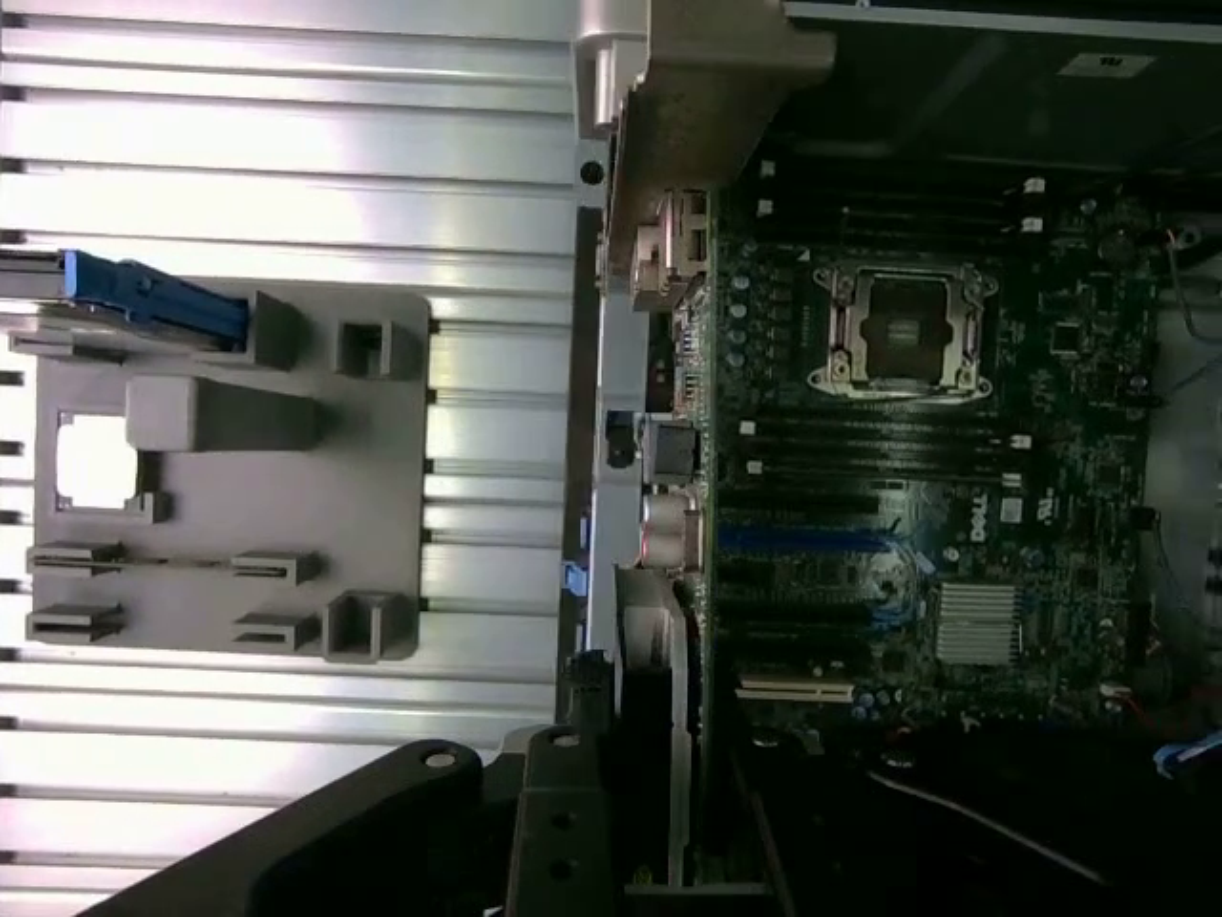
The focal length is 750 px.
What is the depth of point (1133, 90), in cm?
31.8
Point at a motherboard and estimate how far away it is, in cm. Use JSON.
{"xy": [913, 367], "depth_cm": 40.6}
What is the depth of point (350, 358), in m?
0.39
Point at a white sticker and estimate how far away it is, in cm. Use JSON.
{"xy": [1089, 65], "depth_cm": 30.0}
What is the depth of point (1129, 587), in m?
0.42
